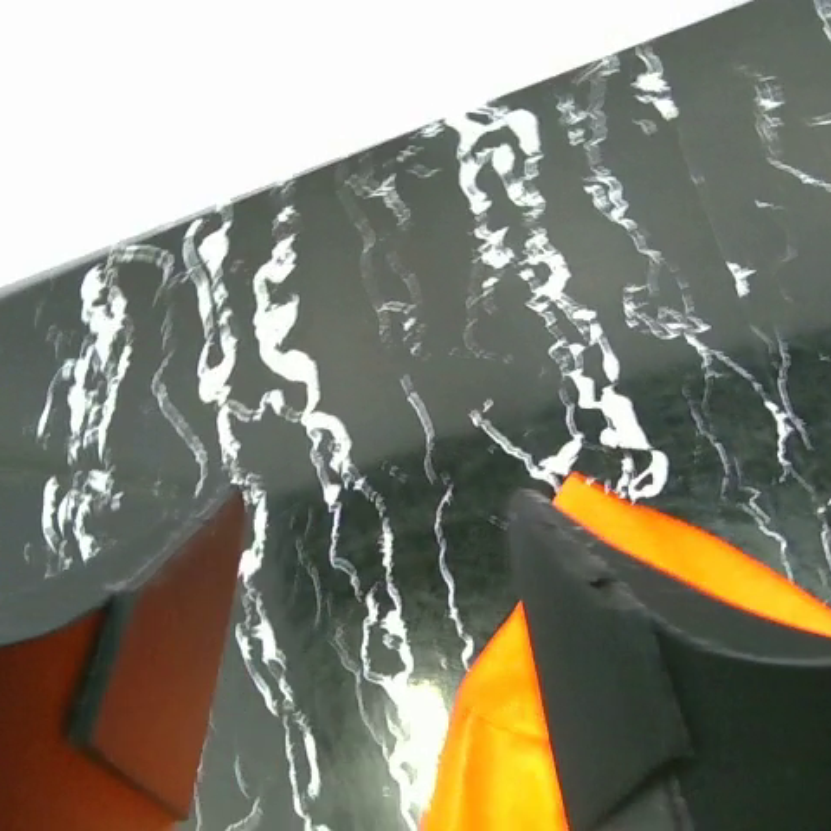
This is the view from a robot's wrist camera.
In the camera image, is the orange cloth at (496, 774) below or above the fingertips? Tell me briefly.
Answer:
The orange cloth at (496, 774) appears below the fingertips in the camera image.
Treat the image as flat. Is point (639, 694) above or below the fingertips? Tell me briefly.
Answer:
In the image, point (639, 694) is below the fingertips.
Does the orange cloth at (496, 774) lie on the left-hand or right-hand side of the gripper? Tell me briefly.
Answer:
Right for the orange cloth at (496, 774).
